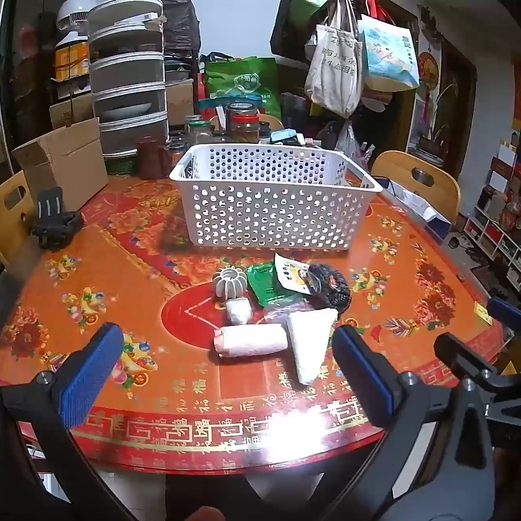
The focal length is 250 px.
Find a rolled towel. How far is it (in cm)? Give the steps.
Position in the image: (250, 341)
Endpoints: (213, 343), (287, 337)
Size in pixels = √((287 - 213)² + (343 - 337)²) = 74 px
Real size ≈ 7.4 cm
Depth = focal length × real size / size in pixels = 250 × 7.4 / 74 = 25.0 cm
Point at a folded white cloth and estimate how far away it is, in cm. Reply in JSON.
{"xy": [308, 345], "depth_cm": 22.5}
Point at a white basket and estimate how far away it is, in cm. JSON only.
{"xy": [274, 200], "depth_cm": 31.5}
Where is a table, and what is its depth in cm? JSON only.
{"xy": [414, 281], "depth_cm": 32.5}
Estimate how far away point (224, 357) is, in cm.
25.0
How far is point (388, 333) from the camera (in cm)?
25.7
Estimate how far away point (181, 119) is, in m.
1.03
